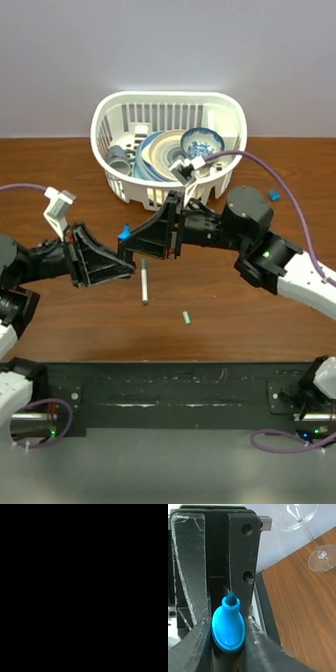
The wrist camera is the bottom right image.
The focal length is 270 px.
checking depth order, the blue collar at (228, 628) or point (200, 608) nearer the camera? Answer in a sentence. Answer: The blue collar at (228, 628) is closer.
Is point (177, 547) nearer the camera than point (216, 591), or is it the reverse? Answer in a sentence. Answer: Point (177, 547) is the nearer one.
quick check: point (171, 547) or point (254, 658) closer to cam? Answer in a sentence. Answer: The closer one is point (254, 658).
